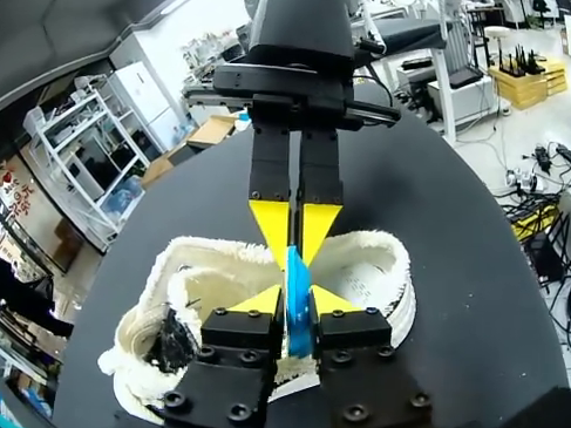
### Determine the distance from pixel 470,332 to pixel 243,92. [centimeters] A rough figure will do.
20

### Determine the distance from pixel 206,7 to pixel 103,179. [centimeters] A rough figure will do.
354

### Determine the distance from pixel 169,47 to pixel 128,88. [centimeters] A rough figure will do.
151

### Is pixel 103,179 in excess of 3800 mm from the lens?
No.

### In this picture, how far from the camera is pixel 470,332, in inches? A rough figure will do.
4

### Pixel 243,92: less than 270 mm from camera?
Yes.

